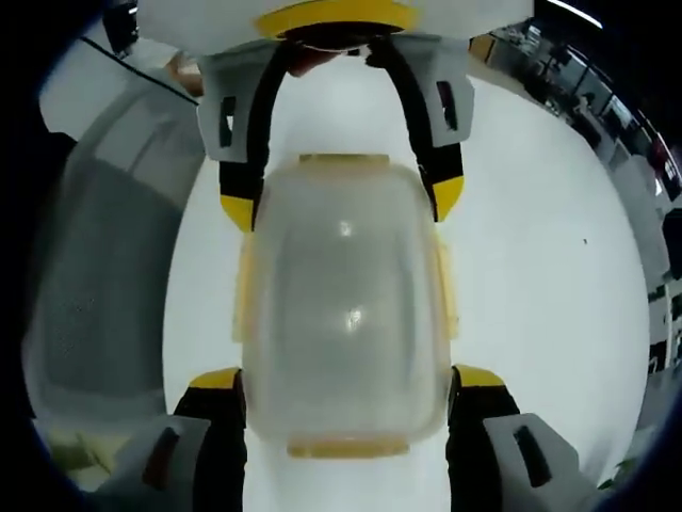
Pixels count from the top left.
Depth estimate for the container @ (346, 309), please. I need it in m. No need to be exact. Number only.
0.13
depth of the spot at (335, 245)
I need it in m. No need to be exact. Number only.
0.14
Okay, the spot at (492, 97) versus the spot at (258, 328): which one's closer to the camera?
spot at (258, 328)
